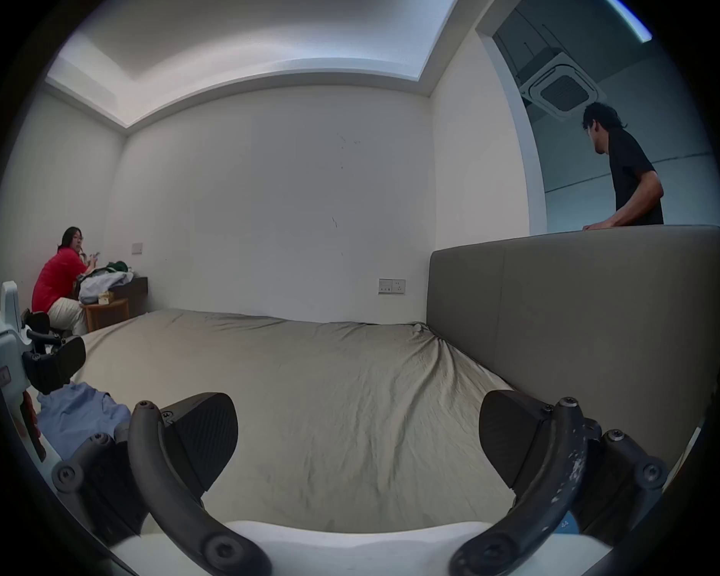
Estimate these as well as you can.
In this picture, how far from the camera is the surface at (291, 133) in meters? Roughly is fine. 1.3
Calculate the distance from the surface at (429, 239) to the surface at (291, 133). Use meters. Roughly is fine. 1.3
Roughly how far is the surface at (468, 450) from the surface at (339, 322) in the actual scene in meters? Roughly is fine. 1.1
